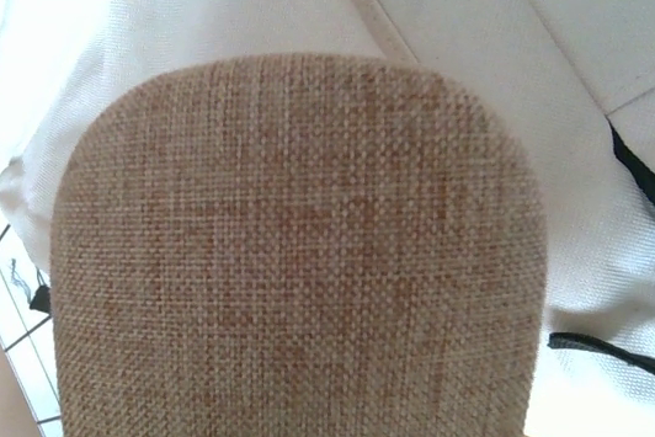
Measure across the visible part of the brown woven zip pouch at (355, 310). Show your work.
True size ~ 5.9 cm
Endpoints: (52, 310), (542, 310)
Size in the image = 542 - 52 = 490 px
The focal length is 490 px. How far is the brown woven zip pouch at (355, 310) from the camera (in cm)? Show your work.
Depth = focal length * true size / size in the image = 490 * 5.9 / 490 = 5.9 cm
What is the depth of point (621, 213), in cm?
15.0
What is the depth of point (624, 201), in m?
0.149
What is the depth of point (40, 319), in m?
0.500
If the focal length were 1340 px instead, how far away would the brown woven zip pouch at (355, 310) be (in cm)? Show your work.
Depth = focal length * true size / size in the image = 1340 * 5.9 / 490 = 16.1 cm
